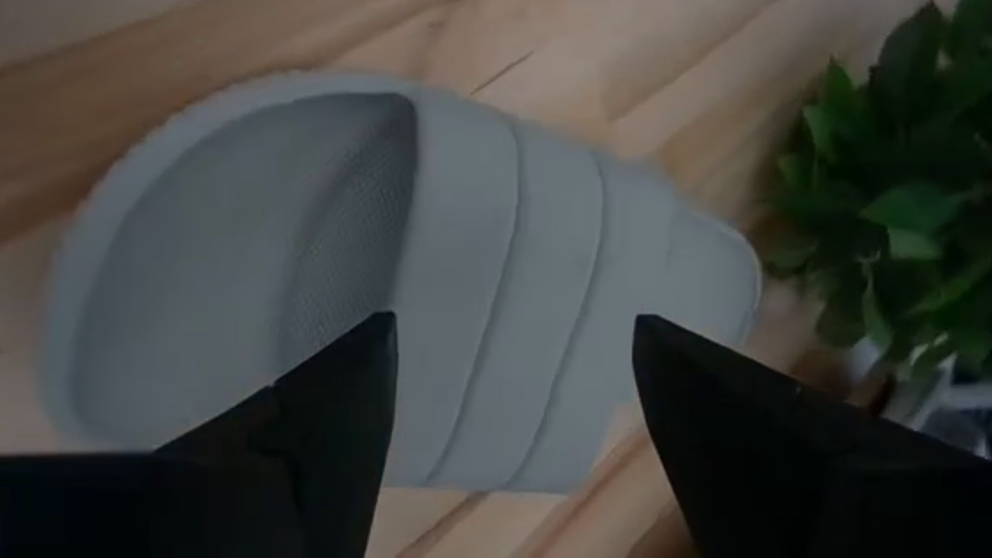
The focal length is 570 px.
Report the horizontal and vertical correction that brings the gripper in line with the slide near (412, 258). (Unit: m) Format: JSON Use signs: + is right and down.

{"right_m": -0.021, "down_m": -0.014}

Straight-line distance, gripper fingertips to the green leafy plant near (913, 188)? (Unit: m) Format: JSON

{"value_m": 0.211}

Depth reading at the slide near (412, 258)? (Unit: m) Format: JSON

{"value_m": 0.113}

